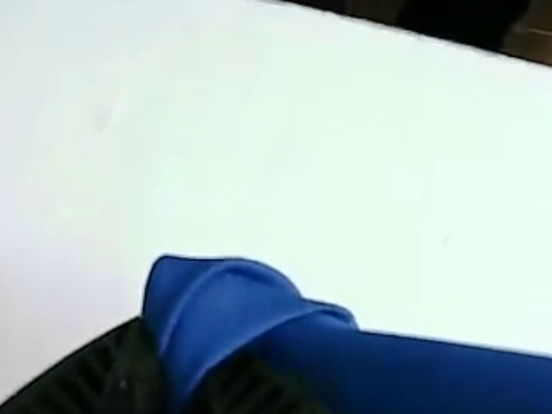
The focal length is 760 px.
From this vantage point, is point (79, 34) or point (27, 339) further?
point (79, 34)

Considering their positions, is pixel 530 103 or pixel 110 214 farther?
pixel 530 103

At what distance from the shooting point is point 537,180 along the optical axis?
520 mm

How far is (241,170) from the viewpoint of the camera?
0.497 metres

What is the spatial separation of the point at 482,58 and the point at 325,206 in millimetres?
202

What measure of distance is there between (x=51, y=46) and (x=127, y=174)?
0.475 feet

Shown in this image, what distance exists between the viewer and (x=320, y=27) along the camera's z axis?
0.606 meters

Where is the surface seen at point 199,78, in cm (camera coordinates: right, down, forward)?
(-5.6, -9.4, 55.3)

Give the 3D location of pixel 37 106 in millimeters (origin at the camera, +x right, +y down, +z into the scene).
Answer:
(-165, -69, 516)

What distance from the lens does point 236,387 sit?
0.115 metres

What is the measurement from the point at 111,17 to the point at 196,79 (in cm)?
9.7

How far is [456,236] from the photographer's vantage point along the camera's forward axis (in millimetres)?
481

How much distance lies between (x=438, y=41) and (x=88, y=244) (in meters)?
0.325

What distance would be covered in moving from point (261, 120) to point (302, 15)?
0.128 metres

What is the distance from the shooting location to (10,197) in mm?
460

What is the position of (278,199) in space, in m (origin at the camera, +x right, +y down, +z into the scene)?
(0.002, -0.005, 0.484)

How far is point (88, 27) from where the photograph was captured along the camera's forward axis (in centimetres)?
58.0

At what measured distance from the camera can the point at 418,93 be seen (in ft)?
1.854

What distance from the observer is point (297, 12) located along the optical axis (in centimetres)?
61.5

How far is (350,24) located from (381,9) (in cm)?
102.5
